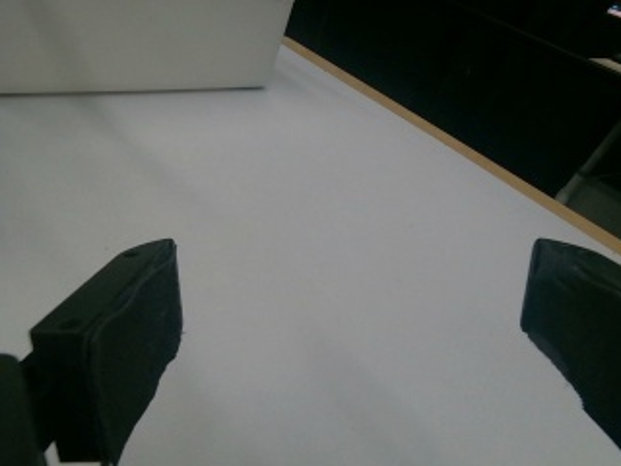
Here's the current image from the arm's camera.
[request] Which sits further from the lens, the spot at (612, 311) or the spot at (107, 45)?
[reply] the spot at (107, 45)
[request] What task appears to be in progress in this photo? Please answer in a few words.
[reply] No clear task is visible.
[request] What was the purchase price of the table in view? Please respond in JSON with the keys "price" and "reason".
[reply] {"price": null, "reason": "The purchase price cannot be determined from the photo."}
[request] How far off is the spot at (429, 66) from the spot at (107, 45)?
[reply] ~139.2 cm
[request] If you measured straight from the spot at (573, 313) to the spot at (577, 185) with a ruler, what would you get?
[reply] ~175.0 cm
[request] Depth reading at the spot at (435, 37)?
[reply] ~144.3 cm
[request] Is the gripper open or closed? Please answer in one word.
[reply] Open
